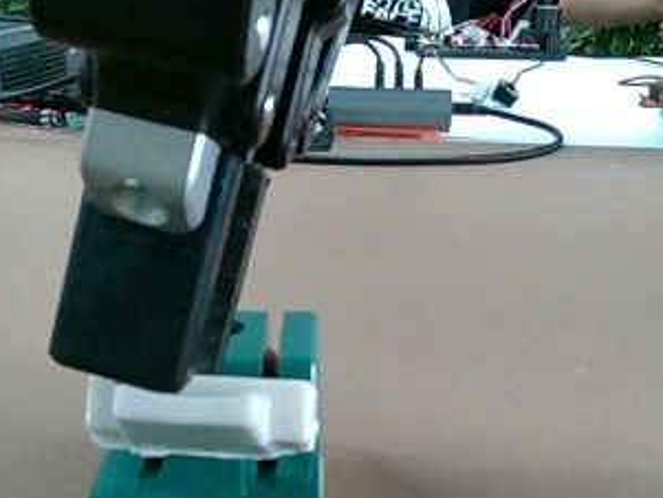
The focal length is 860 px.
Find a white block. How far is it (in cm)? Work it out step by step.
Location: (205, 417)
Edge pixels: (87, 410), (318, 421)
Size in pixels = sqrt((318 - 87)**2 + (421 - 410)**2) = 231 px
Physical size ~ 4.0 cm
Distance from the camera = focal length * physical size / size in pixels = 860 * 4.0 / 231 = 14.9 cm
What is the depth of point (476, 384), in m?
0.268
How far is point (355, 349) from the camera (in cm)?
29.2
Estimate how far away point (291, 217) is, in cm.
43.3
